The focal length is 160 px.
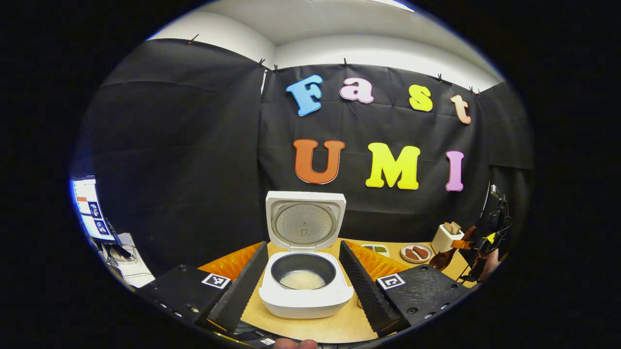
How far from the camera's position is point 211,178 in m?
0.729

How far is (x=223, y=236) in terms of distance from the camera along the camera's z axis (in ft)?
2.572

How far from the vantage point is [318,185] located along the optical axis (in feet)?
3.110

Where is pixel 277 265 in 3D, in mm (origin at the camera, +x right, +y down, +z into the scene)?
(-99, 317, 404)

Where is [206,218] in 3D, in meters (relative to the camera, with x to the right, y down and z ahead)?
(-0.567, 0.266, 0.697)

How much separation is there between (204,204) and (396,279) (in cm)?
88.6

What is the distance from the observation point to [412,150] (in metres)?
0.782

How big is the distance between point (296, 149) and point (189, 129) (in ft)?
2.158

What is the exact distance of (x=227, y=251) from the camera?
0.794 m

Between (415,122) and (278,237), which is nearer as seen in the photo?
(278,237)

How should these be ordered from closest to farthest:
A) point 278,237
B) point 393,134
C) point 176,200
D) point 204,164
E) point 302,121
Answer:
point 278,237
point 176,200
point 204,164
point 393,134
point 302,121

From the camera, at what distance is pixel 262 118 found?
0.997 meters

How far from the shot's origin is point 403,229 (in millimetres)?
799

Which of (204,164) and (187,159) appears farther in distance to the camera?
(204,164)

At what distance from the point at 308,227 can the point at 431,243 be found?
2.508 feet

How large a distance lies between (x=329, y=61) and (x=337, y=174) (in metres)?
1.008

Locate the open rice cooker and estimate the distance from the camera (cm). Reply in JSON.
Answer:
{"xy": [304, 286], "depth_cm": 38.3}

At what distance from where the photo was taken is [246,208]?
940 millimetres
